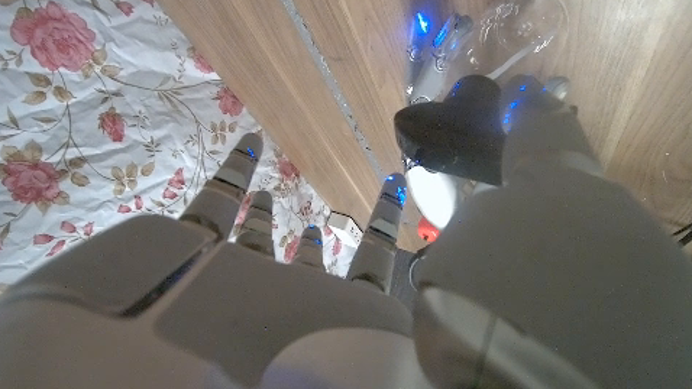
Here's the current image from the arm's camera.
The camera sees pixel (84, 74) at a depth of 446 mm.
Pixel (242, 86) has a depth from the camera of 595 mm.
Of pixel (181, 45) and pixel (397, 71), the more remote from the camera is pixel (181, 45).
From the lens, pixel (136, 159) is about 507 mm away.
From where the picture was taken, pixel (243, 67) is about 545 mm away.
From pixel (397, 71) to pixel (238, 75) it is 312 mm.
